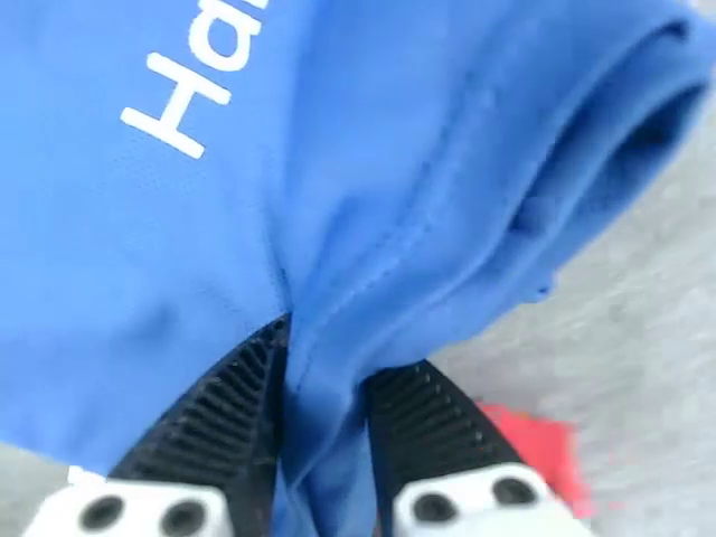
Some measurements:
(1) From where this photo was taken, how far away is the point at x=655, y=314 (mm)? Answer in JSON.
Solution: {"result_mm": 181}
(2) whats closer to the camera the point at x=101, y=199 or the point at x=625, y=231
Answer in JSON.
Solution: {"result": "point at x=101, y=199"}
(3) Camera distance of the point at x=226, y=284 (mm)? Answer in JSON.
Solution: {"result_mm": 141}
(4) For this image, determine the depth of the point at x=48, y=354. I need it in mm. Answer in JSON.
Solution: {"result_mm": 143}
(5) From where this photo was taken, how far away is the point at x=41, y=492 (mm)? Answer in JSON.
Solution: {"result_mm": 178}
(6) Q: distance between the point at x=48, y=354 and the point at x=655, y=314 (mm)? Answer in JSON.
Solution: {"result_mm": 196}
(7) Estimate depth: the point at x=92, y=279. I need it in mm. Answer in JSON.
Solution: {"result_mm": 139}
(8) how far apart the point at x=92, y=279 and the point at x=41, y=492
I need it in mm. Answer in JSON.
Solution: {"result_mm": 93}
